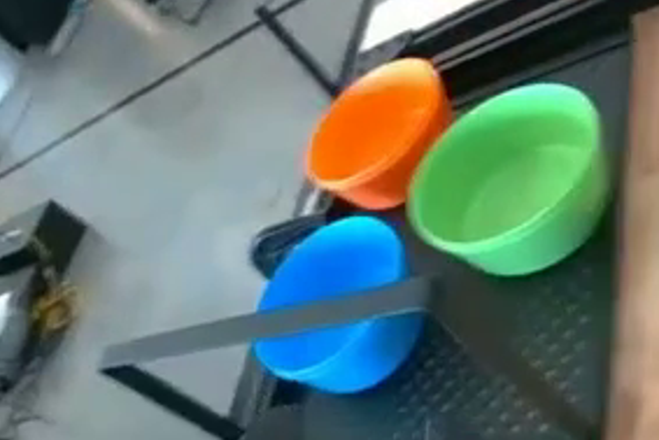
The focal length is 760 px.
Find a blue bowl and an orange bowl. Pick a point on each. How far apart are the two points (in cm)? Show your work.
Blue bowl: at (348, 259), depth ≈ 53.2 cm
Orange bowl: at (390, 115), depth ≈ 57.4 cm
Difference in the image plane ≈ 11.8 cm
Depth difference = 57.4 - 53.2 = 4.2 cm
Distance = √(difference in the image plane² + depth difference²) = √(11.8² + 4.2²) = 12.5 cm
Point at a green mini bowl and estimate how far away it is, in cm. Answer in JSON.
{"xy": [508, 196], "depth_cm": 49.2}
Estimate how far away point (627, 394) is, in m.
0.38
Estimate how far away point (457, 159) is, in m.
0.50
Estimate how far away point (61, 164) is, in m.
4.23
